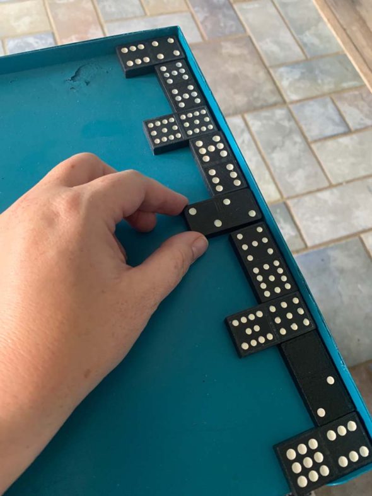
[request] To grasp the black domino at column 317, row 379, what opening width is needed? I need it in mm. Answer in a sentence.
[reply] Width-wise, the black domino at column 317, row 379 comes in at 22 millimetres.
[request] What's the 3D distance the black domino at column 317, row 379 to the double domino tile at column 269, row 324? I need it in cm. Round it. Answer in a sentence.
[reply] The straight-line distance between the black domino at column 317, row 379 and the double domino tile at column 269, row 324 is 4 centimetres.
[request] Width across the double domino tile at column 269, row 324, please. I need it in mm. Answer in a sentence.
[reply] For the double domino tile at column 269, row 324, the width is 22 millimetres.
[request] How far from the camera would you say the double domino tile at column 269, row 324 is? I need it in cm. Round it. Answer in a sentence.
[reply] The depth of the double domino tile at column 269, row 324 is 35 centimetres.
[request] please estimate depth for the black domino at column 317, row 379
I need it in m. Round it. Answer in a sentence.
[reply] Measured from the camera, the black domino at column 317, row 379 is 0.34 metres away.
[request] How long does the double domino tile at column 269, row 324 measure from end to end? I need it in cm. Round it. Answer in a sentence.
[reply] At its longest, the double domino tile at column 269, row 324 measures roughly 4 centimetres.
